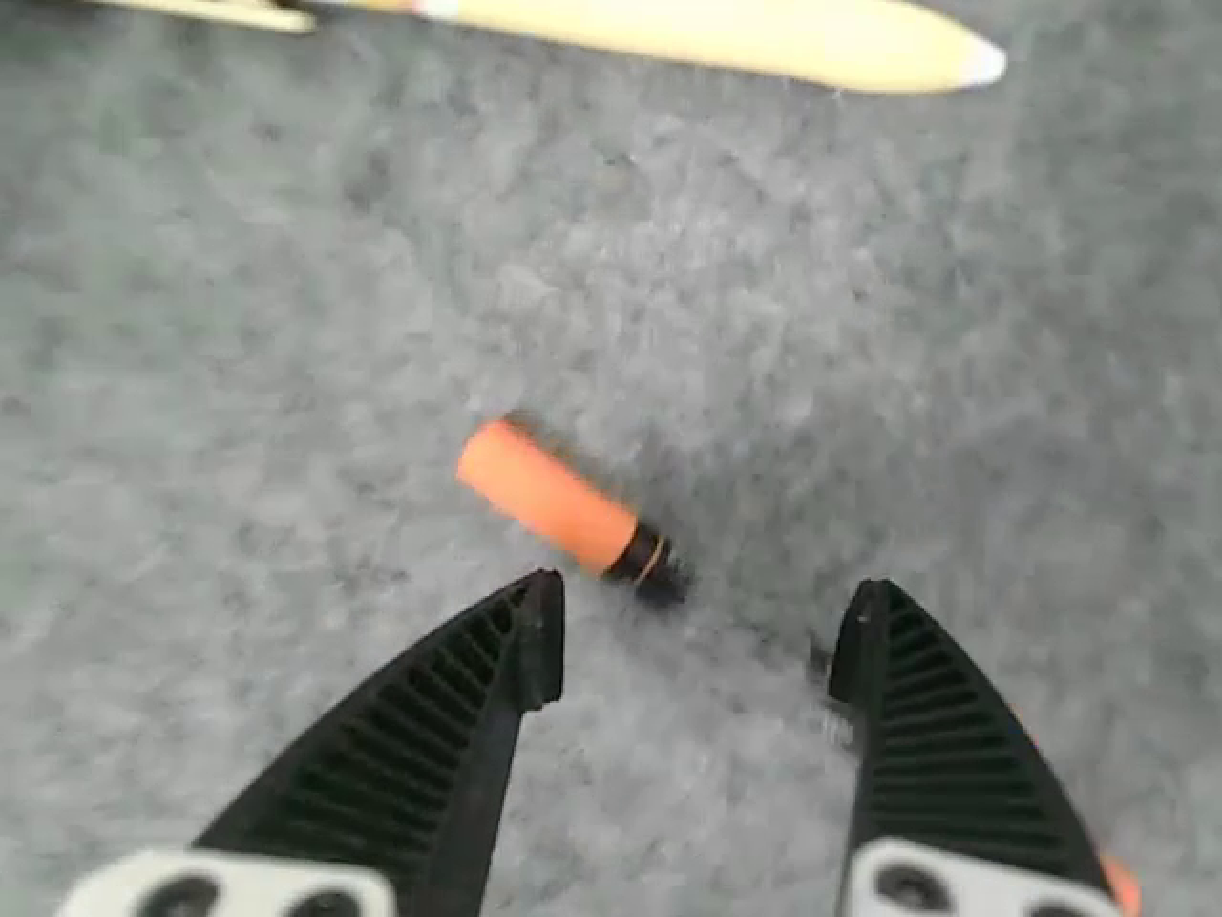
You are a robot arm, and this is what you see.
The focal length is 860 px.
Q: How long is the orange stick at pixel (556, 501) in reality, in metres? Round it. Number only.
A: 0.04
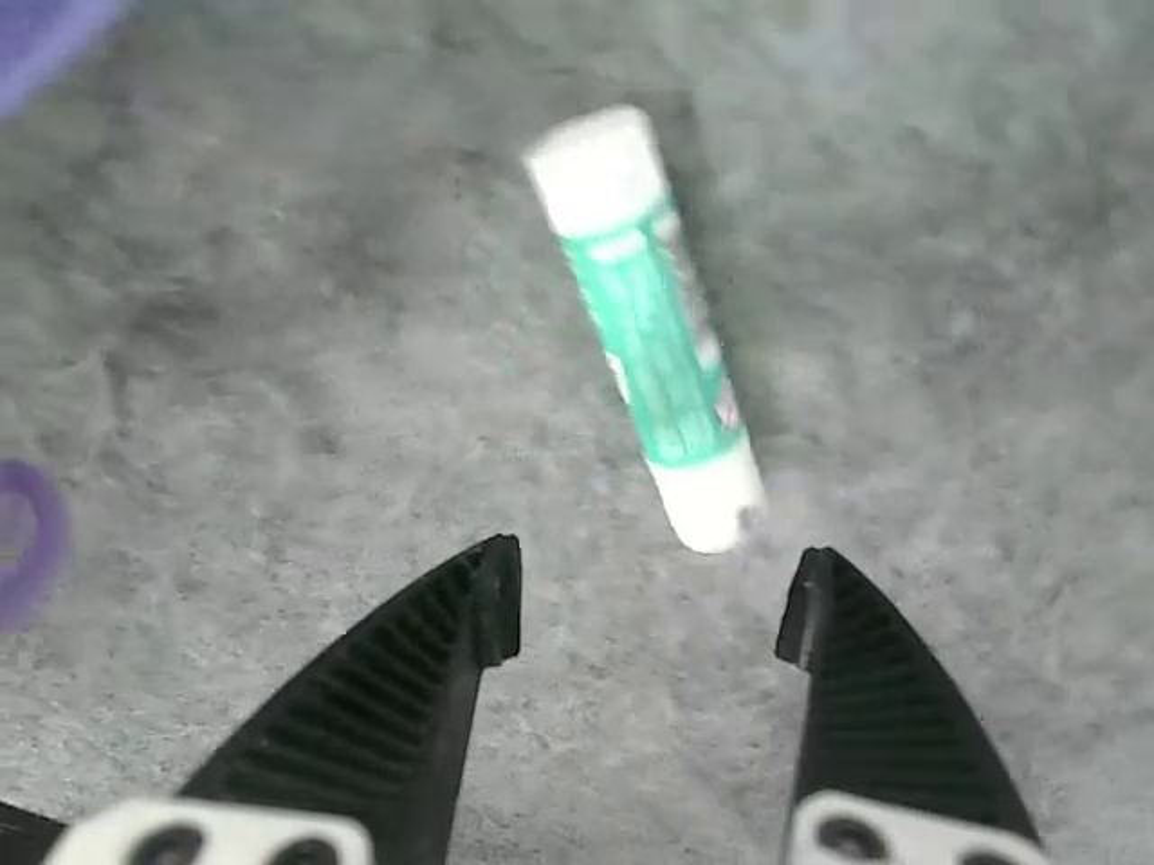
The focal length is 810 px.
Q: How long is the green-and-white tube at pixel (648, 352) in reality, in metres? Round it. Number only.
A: 0.09
